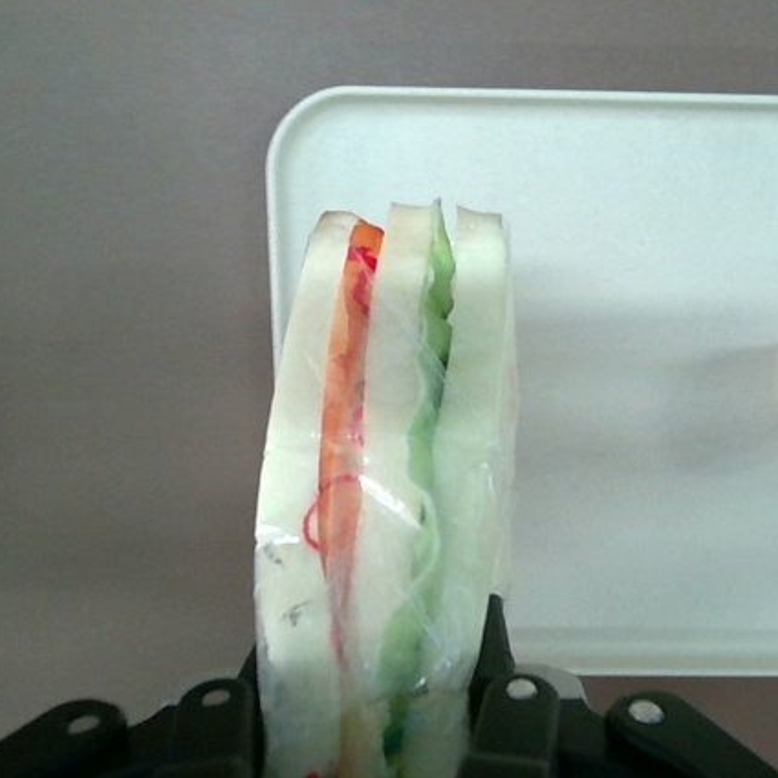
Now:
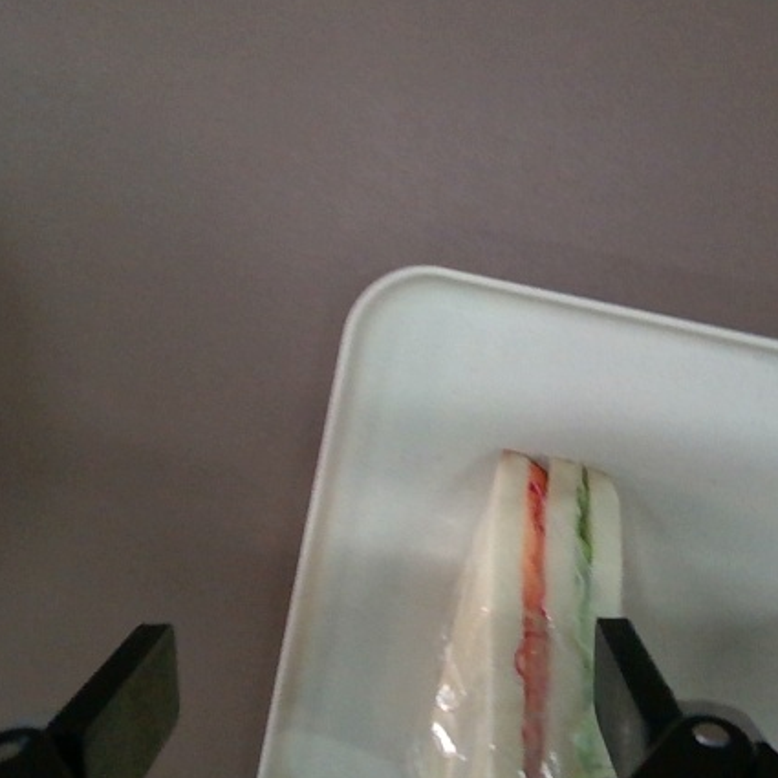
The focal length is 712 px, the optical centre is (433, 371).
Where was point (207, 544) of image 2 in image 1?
[180, 417]
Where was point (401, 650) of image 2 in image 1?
hidden
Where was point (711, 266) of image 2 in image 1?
[604, 34]
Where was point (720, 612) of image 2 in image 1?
[667, 360]
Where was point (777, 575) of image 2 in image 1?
[710, 315]
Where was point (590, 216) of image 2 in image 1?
[481, 6]
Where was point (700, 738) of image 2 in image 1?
on the gripper
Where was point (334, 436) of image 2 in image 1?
[279, 279]
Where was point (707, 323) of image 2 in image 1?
[610, 91]
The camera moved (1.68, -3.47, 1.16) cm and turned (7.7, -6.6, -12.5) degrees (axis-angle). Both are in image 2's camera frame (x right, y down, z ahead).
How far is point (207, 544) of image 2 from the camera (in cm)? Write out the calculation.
Match in image 1: (180, 417)
Lens distortion: small
With the camera's turn undone = (180, 417) rotated by (-7.7, 6.6, 12.5) degrees = (252, 464)
Parallax in y = 464 - 544 = -80 px
Pixels from centre = 464 - 371 = 93 px
Depth = (focal length * move down - pixels from centre * move ahead) / parallax = (712 * (-3.47) - 93 * 1.16) / (-80) = (-2470.64 - 107.88) / (-80) = -2578.52 / (-80) = 32.2 cm
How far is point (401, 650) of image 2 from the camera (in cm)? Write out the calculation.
Match in image 1: hidden, so can't triangulate
Depth by eye: about 30.5 cm
